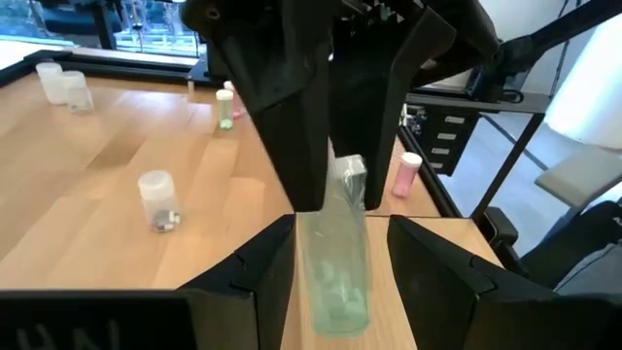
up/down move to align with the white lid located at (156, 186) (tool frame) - 59 mm down
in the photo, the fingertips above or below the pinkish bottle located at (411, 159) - below
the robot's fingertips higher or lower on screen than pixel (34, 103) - lower
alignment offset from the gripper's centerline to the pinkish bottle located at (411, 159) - 116 mm to the right, then 62 mm down
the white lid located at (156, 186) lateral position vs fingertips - 168 mm to the left
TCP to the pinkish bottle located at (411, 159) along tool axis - 299 mm
